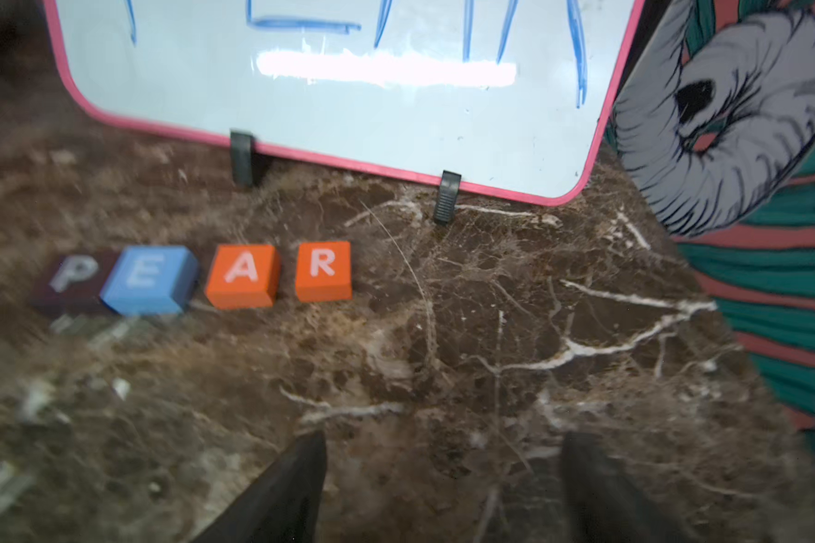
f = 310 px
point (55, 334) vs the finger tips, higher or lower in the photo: higher
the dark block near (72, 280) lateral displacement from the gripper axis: left by 18 cm
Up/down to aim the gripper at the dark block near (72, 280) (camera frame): up
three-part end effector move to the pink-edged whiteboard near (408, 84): left by 2 cm, up by 10 cm, forward by 16 cm
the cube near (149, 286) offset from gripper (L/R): left by 15 cm
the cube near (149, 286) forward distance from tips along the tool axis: 7 cm
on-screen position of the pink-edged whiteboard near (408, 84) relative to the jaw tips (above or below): above
